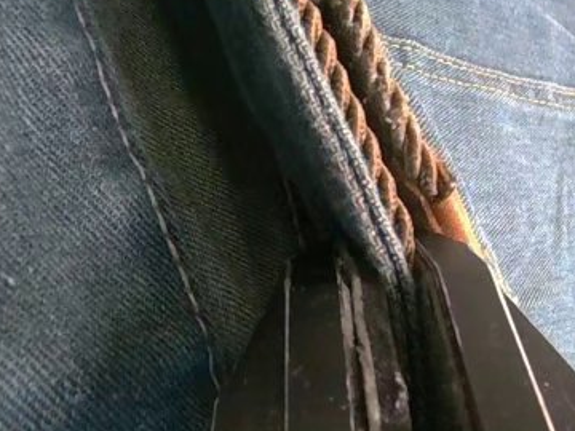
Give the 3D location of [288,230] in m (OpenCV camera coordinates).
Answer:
(0.000, 0.002, 0.100)

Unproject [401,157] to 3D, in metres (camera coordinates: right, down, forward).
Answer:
(0.016, -0.008, 0.089)

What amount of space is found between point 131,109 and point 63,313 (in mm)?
33

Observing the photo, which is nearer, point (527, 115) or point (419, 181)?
point (419, 181)

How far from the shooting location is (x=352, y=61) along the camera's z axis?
0.088 meters

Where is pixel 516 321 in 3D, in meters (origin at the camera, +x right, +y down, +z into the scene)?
(0.025, 0.012, 0.067)

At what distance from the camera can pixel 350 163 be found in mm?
77

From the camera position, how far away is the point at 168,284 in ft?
0.296

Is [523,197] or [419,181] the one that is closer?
[419,181]

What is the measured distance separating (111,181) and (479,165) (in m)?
0.085

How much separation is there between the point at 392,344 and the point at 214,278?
3.3 centimetres

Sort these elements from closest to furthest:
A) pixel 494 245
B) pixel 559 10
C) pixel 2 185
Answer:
1. pixel 2 185
2. pixel 494 245
3. pixel 559 10

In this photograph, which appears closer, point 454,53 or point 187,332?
point 187,332

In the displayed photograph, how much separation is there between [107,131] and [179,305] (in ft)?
0.091

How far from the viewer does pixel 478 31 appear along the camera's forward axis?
157 mm

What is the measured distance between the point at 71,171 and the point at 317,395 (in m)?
0.050

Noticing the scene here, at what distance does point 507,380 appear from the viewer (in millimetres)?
60

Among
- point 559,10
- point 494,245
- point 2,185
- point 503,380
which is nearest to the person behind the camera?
point 503,380

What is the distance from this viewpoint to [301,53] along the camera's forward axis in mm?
78

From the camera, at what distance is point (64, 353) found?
0.258ft

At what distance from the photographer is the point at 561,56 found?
184 mm

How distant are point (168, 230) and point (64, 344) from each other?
0.022m

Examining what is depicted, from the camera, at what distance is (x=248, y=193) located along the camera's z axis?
0.100 meters
